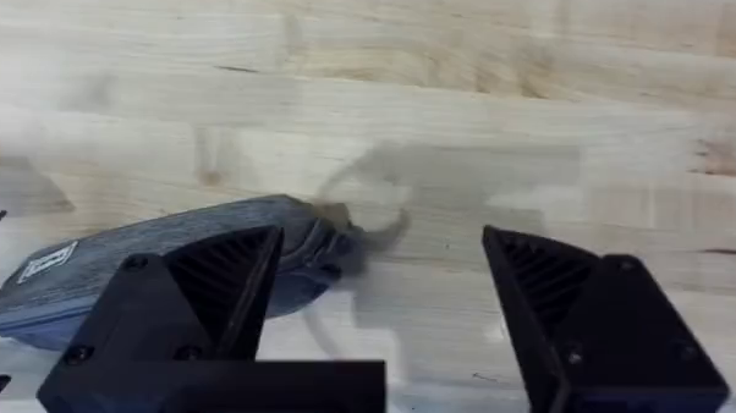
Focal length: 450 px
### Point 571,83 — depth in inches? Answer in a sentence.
In camera coordinates, point 571,83 has a depth of 13.2 inches.

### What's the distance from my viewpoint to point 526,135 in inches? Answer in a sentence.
The depth at point 526,135 is 13.3 inches.

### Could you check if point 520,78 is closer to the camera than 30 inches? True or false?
true

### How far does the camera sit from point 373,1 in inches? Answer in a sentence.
The distance between the camera and point 373,1 comes out to 13.3 inches.

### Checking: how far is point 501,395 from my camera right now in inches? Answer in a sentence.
Point 501,395 lies at roughly 13.6 inches from the camera.

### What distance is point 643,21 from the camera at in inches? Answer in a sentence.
Point 643,21 lies at roughly 13.1 inches from the camera.

